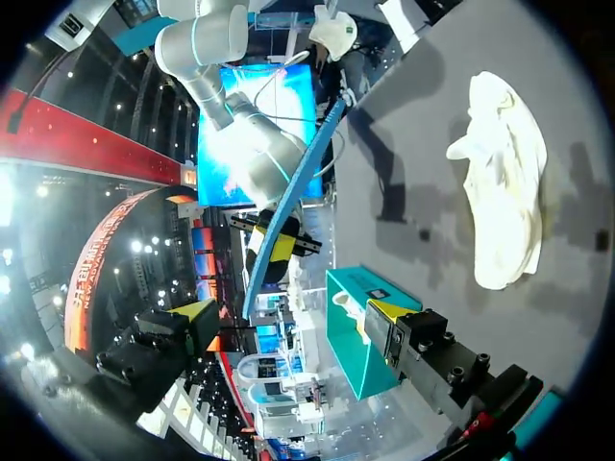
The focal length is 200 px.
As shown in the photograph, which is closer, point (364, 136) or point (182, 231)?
point (364, 136)

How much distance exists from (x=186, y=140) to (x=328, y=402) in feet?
32.358

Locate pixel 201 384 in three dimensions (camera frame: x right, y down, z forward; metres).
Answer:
(-3.877, 6.032, 5.482)

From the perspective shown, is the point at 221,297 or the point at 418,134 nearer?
the point at 418,134

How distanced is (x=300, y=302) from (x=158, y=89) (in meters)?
8.160

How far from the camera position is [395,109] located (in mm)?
419

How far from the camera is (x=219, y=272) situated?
6.740m

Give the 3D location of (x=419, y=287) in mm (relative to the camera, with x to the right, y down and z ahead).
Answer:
(282, 138, 411)

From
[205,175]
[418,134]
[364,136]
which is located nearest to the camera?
[418,134]

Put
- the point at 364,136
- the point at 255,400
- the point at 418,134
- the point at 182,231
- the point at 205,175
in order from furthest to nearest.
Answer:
the point at 182,231
the point at 255,400
the point at 205,175
the point at 364,136
the point at 418,134

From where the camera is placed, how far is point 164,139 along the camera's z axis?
197.55 inches

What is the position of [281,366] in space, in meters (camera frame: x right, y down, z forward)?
(-0.628, 4.323, 5.376)

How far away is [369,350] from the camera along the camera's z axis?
0.381 meters

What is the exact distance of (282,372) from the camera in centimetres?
520.8

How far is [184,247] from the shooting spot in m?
6.478

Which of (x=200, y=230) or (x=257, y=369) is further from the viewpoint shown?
(x=200, y=230)

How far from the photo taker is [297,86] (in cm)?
214.3

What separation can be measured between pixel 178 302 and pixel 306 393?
17.277ft

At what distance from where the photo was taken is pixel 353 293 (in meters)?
0.510

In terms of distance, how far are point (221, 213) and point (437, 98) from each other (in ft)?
23.581

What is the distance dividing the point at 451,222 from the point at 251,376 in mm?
6850

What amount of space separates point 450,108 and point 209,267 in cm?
752.9

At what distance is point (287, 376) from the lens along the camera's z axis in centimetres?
497.5
